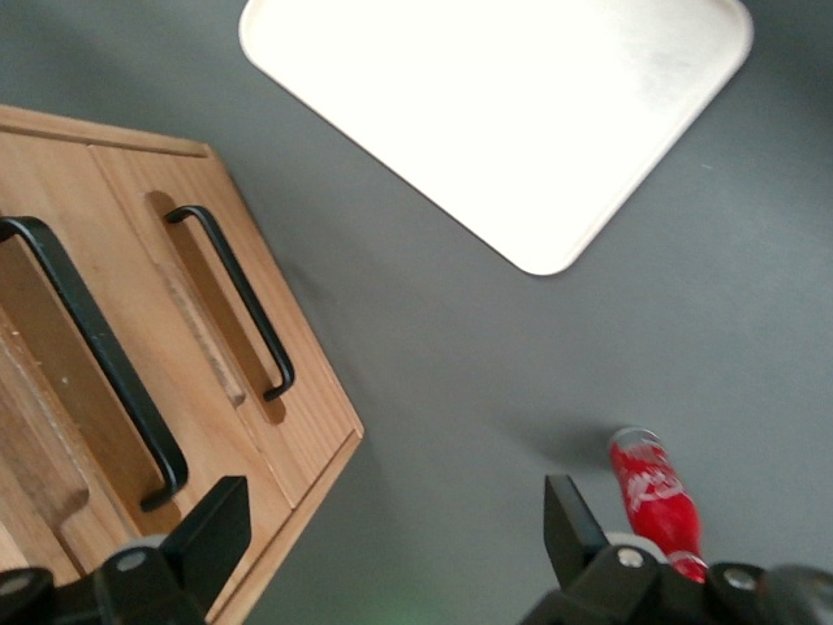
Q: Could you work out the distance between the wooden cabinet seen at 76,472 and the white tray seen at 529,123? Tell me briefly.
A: Looks like 16.5 inches.
